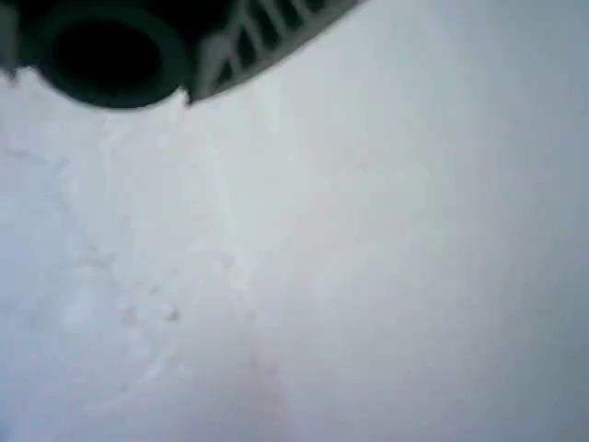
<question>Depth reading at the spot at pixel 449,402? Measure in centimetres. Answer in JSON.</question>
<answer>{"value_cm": 25.5}</answer>
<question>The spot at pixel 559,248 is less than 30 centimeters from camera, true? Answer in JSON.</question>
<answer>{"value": true}</answer>
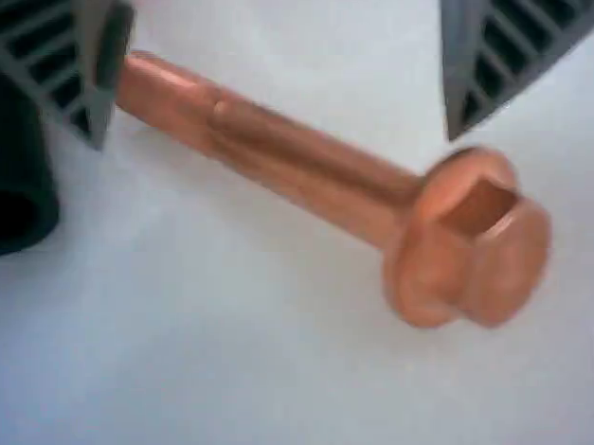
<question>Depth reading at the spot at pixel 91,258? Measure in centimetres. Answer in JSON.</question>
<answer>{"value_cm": 12.7}</answer>
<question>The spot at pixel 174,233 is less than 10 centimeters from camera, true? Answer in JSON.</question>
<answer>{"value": false}</answer>
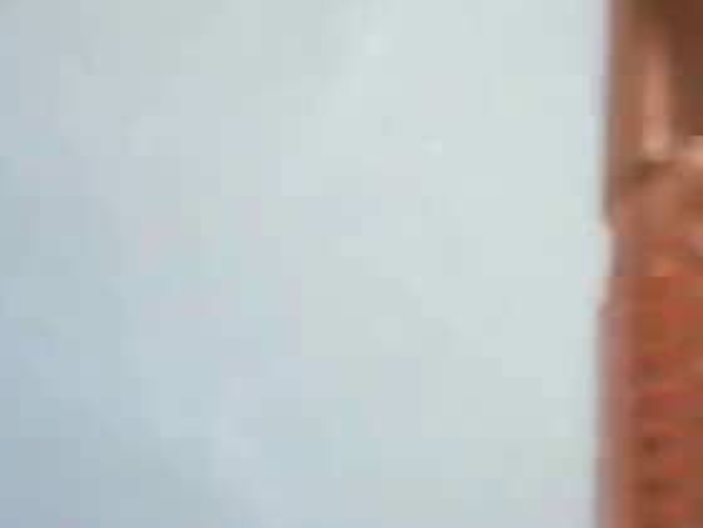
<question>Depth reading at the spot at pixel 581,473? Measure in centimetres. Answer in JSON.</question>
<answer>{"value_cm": 19.3}</answer>
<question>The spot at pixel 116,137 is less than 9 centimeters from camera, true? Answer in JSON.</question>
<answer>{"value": false}</answer>
